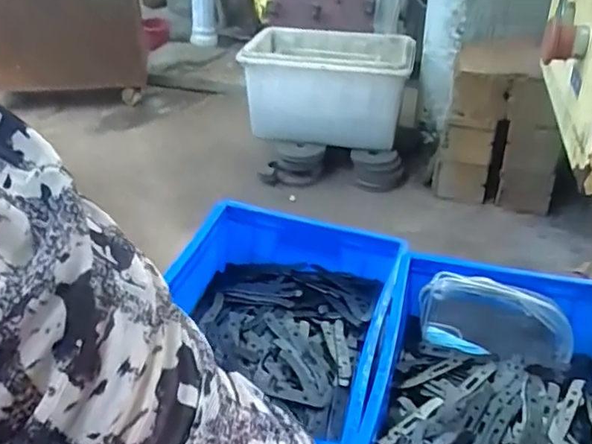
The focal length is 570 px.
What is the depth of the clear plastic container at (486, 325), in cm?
77.5
